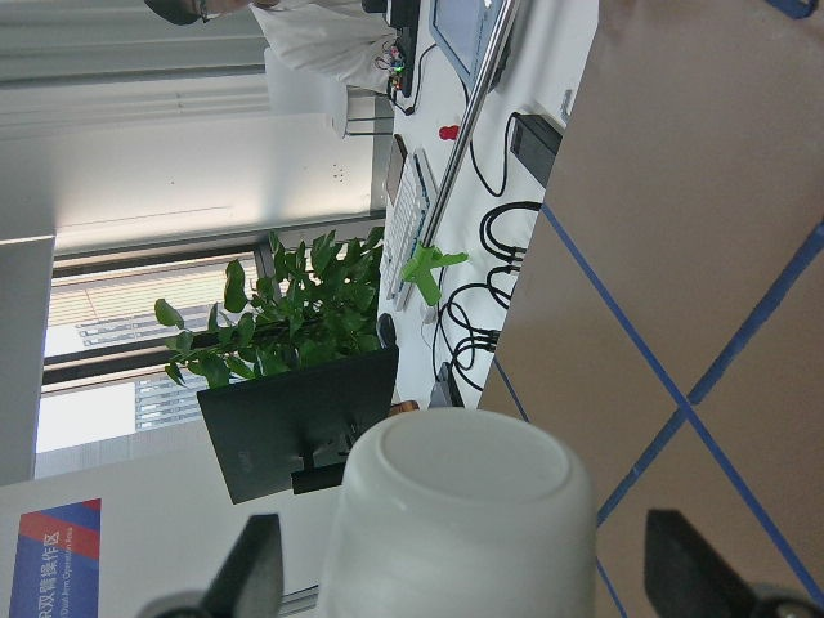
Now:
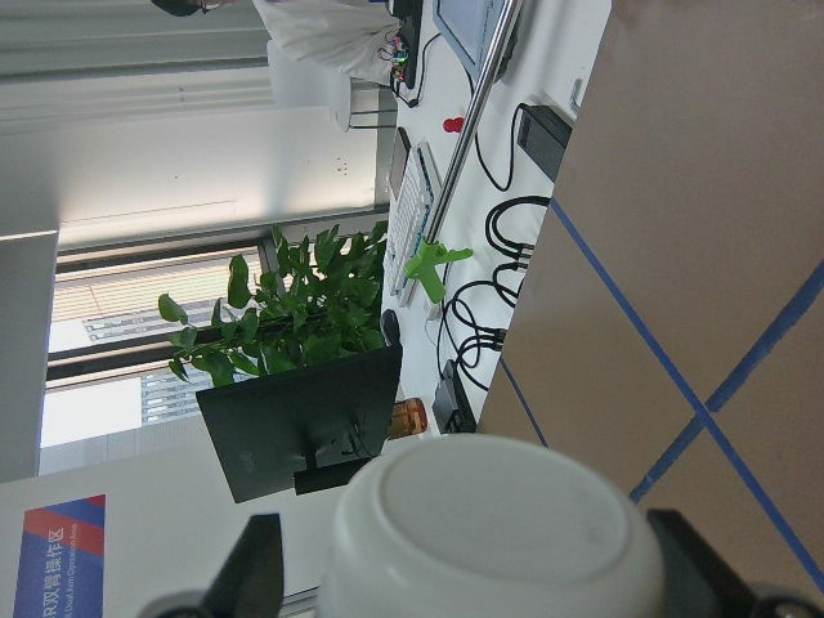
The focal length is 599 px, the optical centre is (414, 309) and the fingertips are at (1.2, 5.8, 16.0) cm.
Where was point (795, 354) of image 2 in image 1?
[768, 347]
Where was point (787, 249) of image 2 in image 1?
[761, 248]
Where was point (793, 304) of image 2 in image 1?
[766, 300]
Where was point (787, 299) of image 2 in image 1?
[761, 296]
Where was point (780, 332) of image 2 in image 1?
[755, 327]
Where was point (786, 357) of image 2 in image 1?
[760, 350]
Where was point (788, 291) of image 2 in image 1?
[762, 288]
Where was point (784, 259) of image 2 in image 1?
[759, 258]
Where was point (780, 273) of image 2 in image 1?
[755, 271]
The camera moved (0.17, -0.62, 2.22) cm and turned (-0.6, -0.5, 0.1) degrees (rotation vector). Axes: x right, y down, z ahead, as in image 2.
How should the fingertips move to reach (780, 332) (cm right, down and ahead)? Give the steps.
Same point in image 1: (755, 327)
Lens distortion: small, but the point shifts too little to triangulate reliably
Depth by eye ≈ 34.0 cm
Right of the camera = (x - centre x) × depth / focal length = (780 - 414) × 34.0 / 599 = 20.8 cm
Down from the camera = (y - centre y) × depth / focal length = (332 - 309) × 34.0 / 599 = 1.3 cm
From the fingertips = (right, down, depth) - fingertips = (20.8, 1.3, 34.0) - (1.2, 5.8, 16.0) = (19.6, -4.5, 18.0) cm
Between the fingers? no
